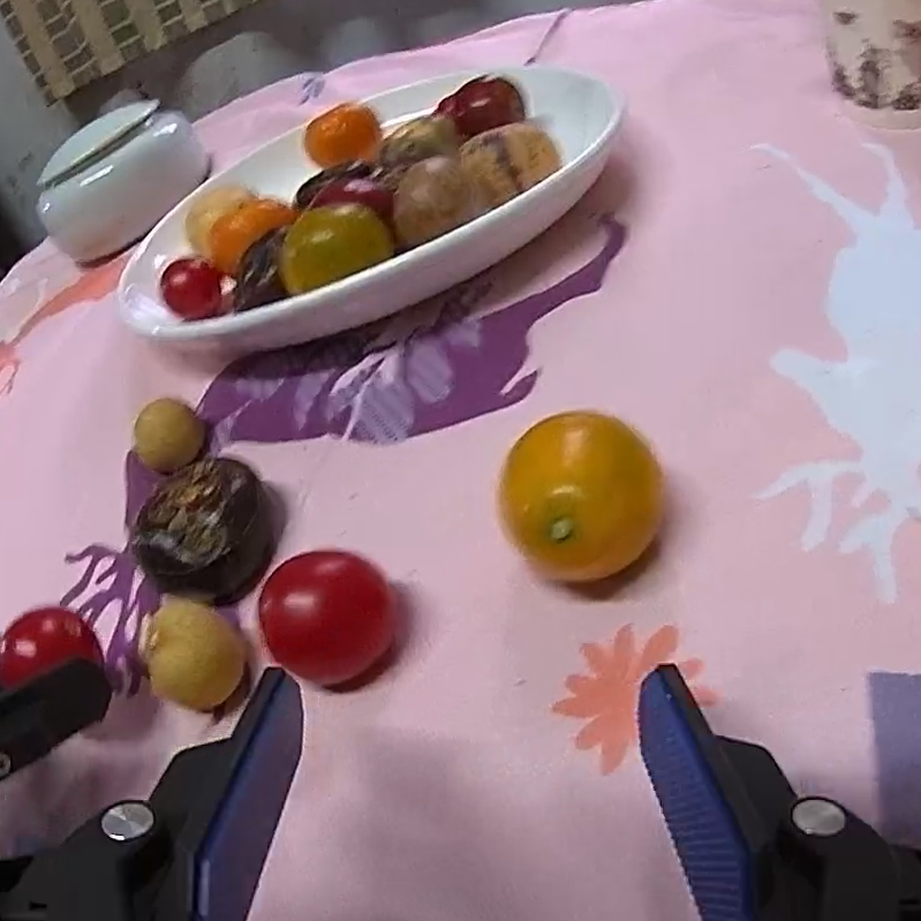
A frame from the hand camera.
From the camera's view, to catch the red tomato at pixel (326, 604) before it topples sideways into the yellow-orange tomato at pixel (583, 484), put the support on its right or left side?

right

A point one quarter of the way from the yellow-orange tomato at pixel (583, 484) toward the red tomato at pixel (326, 604) lies on which side of the yellow-orange tomato at pixel (583, 484), right or left?

left

